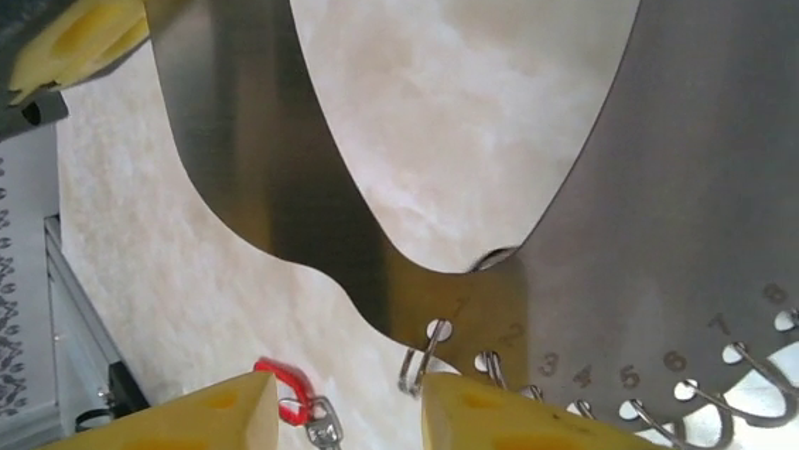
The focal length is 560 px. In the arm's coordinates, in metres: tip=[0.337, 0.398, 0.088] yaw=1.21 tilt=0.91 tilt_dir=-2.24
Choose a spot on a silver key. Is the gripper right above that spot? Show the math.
Silver key: pixel (323, 429)
Where the gripper would land: (576, 289)
Error right in the picture ≈ -0.105 m
Error up in the picture ≈ -0.097 m
Picture right, in the arm's axes = (cos(yaw), sin(yaw)) = (cos(1.21), sin(1.21)) = (0.353, 0.936)
Picture up, in the arm's axes = (-sin(yaw), cos(yaw)) = (-0.936, 0.353)
Move = error right × picture right + error up × picture up = -0.105 × (0.353, 0.936) + (-0.097) × (-0.936, 0.353) = (0.054, -0.133) m
New position = tip + move = (0.337, 0.398) + (0.054, -0.133) = (0.391, 0.265) m
Length of the move = √(0.054² + (-0.133)²) = 0.144 m
Lined up (within 0.02 m)? 0.144 ≥ 0.02, so no
